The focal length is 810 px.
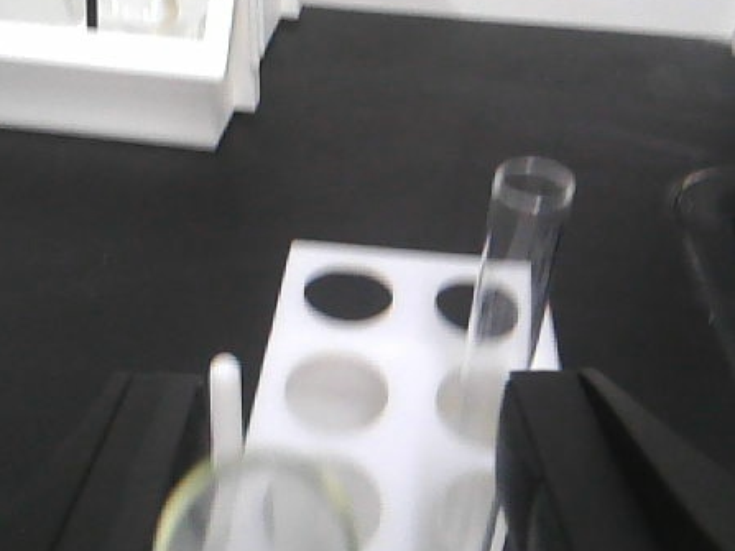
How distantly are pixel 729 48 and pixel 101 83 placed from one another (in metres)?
0.421

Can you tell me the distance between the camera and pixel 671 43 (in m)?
0.570

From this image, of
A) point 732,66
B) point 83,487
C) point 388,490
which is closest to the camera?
point 83,487

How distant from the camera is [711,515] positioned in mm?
79

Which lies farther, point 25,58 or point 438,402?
point 25,58

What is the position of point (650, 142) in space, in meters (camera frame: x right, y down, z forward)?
(0.161, -0.076, 0.467)

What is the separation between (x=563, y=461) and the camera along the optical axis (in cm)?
9.5

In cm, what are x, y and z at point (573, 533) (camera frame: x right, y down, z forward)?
(2.0, 2.5, 8.4)

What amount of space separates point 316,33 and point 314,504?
48.5 cm

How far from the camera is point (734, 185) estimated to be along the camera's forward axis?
437 millimetres

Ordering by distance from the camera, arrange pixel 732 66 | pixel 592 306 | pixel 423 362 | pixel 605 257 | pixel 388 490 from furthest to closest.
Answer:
pixel 732 66
pixel 605 257
pixel 592 306
pixel 423 362
pixel 388 490

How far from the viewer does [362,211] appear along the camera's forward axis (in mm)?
400

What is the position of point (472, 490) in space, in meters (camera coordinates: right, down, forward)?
(0.020, 0.042, 0.164)

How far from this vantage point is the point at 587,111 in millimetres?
490

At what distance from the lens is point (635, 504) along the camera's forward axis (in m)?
0.090

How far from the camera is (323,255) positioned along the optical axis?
8.72 inches

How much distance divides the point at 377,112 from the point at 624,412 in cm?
39.4

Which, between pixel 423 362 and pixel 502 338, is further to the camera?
pixel 423 362

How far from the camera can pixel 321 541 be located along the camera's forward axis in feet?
0.375

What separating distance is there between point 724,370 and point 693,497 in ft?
0.905

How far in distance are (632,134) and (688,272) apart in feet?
0.401

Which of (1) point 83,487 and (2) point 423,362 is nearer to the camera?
(1) point 83,487
